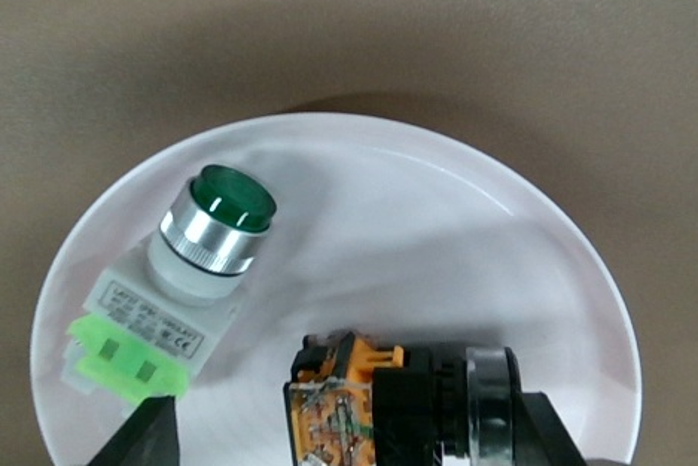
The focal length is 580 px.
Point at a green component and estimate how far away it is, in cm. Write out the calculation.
Position in the image: (118, 362)
Edges: (68, 331), (177, 395)
Span in pixels = sqrt((177 - 68)**2 + (395 - 331)**2) = 126 px
Real span ~ 3.5 cm
Distance = focal length * real span / span in pixels = 580 * 3.5 / 126 = 16.1 cm
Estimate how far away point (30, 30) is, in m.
0.17
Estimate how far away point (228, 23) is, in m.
0.16
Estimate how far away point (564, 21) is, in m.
0.16
